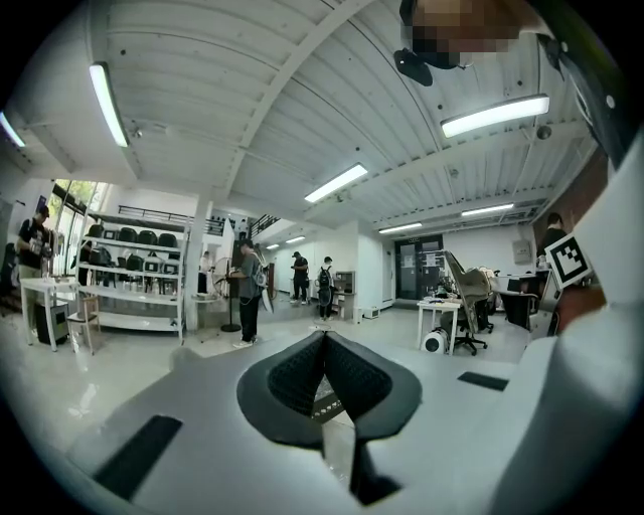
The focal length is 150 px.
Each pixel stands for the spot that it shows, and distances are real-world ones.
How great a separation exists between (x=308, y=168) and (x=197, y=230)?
2.423 m

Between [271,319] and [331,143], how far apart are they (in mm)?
3685

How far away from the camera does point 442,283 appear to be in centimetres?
272.4

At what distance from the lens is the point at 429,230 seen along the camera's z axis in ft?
14.897

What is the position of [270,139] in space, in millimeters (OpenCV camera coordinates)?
(-702, -1570, 1672)

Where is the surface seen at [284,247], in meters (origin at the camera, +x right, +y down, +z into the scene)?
(-1.808, -0.412, 6.990)

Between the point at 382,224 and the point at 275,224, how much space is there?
3709 mm

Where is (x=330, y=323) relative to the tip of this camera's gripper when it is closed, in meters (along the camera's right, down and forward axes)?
(0.177, 1.549, 3.355)

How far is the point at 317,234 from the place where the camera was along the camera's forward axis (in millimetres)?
5470

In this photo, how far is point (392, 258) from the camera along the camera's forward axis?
565.3 centimetres

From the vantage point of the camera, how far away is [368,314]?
3.875 metres

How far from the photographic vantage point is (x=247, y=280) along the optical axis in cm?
209.8

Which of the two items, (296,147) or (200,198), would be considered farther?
(200,198)

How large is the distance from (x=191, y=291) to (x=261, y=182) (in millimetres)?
2462

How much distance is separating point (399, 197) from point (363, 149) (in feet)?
5.488

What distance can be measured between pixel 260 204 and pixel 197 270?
197.2 centimetres

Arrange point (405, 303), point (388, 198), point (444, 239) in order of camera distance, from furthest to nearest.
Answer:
point (405, 303), point (444, 239), point (388, 198)

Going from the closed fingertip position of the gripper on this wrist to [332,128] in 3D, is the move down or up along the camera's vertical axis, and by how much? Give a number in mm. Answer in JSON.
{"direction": "up", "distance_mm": 1620}

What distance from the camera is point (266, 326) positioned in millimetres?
3009

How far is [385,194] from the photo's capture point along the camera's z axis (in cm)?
299.2

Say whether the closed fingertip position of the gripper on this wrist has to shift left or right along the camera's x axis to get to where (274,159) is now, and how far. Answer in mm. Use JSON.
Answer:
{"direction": "left", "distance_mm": 761}

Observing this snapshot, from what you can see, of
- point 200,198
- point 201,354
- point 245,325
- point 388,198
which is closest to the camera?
point 201,354

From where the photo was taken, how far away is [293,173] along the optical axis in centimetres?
232.5

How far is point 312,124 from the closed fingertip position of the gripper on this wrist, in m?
2.132

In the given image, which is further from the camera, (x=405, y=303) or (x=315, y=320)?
(x=405, y=303)

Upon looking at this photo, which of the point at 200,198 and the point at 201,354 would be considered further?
the point at 200,198

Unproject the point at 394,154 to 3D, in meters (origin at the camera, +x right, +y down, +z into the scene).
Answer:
(1.058, -1.505, 1.863)
